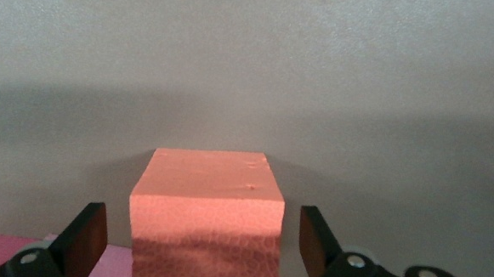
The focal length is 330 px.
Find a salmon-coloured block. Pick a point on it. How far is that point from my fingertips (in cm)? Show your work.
Where the fingertips would meet: at (203, 222), depth ~ 16.4 cm
Salmon-coloured block: at (207, 208), depth ~ 12.5 cm
Forward = object depth - fingertip depth = 12.5 - 16.4 = -3.9 cm
Right of the fingertips ~ 0.4 cm
Down from the fingertips ~ -2.0 cm
Straight-line distance = sqrt(forward**2 + right**2 + down**2) = sqrt((-3.9)**2 + 0.4**2 + (-2.0)**2) = 4.4 cm
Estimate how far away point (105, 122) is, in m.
0.178
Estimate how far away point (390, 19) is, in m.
0.172
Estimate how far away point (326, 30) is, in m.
0.173
